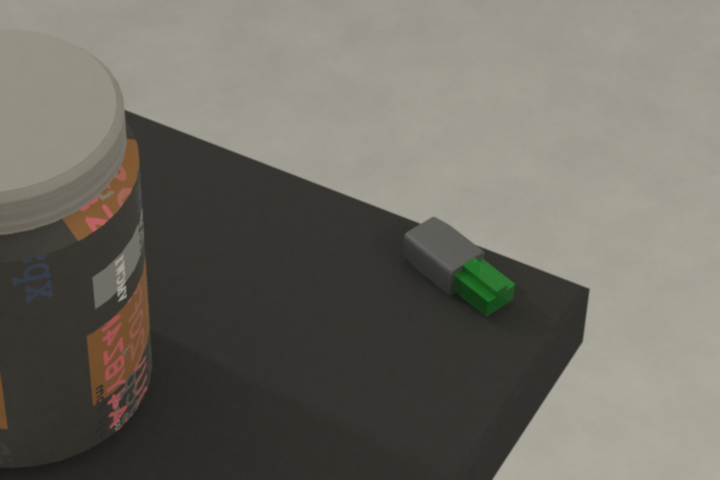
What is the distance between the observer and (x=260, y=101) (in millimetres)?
1995

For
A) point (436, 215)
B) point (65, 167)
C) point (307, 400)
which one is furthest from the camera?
point (436, 215)

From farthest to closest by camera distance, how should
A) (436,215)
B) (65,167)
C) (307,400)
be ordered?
(436,215) → (307,400) → (65,167)

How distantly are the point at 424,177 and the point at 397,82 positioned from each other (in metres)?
0.13

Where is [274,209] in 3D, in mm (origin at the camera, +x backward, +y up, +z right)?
(-718, 10, -27)

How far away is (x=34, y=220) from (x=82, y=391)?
66mm

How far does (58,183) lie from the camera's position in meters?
0.57

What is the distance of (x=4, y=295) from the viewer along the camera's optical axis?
584 millimetres

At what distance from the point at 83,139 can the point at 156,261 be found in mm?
125

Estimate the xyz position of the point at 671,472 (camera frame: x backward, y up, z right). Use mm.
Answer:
(-1695, -175, 235)

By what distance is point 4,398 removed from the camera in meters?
0.61

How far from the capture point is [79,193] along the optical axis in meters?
0.58

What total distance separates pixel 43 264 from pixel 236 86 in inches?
56.54

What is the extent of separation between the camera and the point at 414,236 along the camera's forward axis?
2.279ft

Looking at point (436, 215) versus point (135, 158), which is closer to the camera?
point (135, 158)

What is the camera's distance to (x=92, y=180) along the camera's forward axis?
1.899 feet

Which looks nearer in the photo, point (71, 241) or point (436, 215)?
point (71, 241)

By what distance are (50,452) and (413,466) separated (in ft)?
0.34

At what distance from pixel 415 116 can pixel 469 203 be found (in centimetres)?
12.0

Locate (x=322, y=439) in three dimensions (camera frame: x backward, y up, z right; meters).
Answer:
(-0.649, -0.058, -0.011)

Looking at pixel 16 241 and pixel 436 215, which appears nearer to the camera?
pixel 16 241

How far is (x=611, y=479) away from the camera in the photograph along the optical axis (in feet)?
5.54

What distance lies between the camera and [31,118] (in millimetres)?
586
